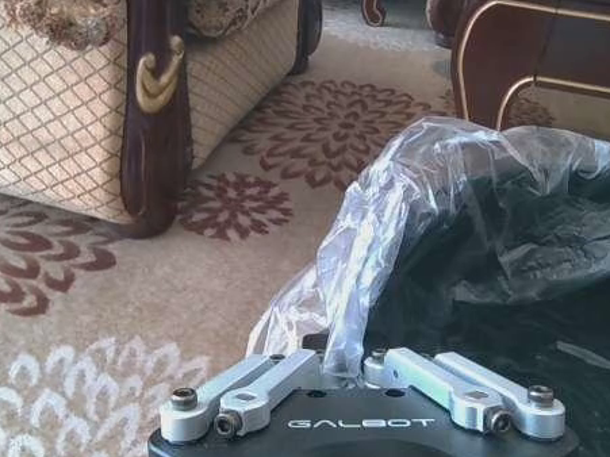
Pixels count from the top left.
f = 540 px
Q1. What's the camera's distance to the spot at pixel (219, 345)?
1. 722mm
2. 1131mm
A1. 1

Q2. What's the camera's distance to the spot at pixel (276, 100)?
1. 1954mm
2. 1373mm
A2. 2

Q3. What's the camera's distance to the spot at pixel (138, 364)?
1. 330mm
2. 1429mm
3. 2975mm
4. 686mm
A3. 4

